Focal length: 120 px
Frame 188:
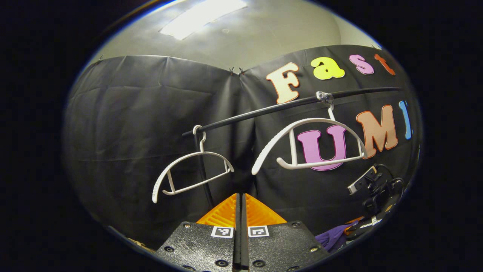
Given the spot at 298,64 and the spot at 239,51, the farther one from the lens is the spot at 239,51.
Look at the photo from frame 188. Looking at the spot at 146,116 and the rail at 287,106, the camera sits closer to the rail at 287,106.
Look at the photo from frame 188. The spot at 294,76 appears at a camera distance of 64.0cm.
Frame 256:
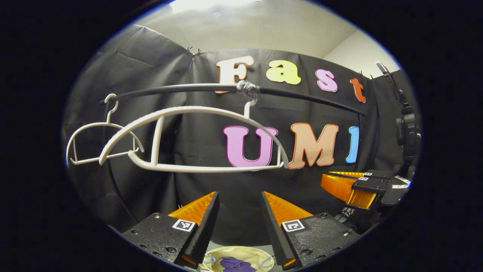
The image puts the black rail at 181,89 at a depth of 19.0cm.
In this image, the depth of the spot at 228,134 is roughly 66.5cm.
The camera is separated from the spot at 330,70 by 56.3cm.
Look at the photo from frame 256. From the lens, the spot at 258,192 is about 67.5cm away.
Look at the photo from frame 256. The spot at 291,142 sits 59.1cm from the camera.
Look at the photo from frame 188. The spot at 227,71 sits 85.9cm from the camera.
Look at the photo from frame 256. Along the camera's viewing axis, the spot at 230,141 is 66.8cm out.
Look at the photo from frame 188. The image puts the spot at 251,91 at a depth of 89.4cm.
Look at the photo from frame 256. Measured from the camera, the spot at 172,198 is 66.6cm away.
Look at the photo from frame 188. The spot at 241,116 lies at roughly 28.3cm from the camera.
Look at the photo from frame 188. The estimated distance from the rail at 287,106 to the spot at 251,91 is 72.7cm.
